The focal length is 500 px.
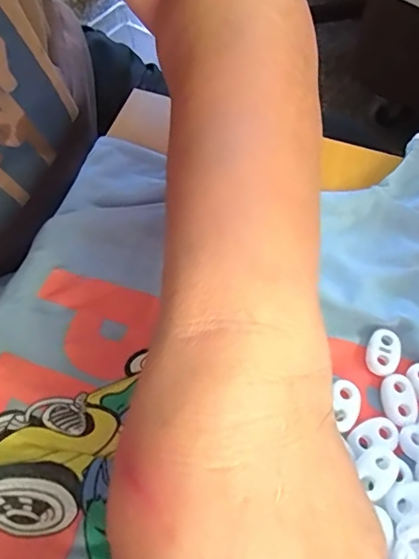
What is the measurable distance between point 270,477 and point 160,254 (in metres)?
0.143

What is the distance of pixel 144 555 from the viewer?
13.0 centimetres

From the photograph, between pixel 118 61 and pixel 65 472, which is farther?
pixel 118 61

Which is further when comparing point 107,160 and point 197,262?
point 107,160

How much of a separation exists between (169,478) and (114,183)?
0.184 metres

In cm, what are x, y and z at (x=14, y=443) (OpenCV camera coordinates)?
(-7.9, 6.6, 21.5)

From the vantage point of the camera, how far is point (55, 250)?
256 millimetres

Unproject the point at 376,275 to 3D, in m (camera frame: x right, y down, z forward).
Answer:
(0.086, -0.002, 0.253)

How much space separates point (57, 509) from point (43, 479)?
1.2 centimetres

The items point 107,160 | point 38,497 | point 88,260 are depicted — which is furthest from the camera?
point 107,160

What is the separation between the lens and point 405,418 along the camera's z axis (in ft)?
0.719

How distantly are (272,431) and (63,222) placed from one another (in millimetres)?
174

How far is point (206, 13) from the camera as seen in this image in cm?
19.1

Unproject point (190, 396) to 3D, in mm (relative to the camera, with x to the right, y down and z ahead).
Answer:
(-5, 30, 136)

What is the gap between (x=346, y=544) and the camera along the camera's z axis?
140 millimetres

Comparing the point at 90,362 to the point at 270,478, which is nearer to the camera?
the point at 270,478

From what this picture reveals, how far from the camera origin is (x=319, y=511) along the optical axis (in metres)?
0.138

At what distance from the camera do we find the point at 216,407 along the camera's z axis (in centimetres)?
13.5

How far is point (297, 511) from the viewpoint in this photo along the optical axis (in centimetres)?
13.5

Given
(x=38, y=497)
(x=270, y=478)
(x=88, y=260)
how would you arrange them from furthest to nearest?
(x=88, y=260), (x=38, y=497), (x=270, y=478)

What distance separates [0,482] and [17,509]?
0.040 ft

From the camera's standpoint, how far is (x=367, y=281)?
0.823 ft

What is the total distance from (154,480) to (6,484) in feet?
0.312
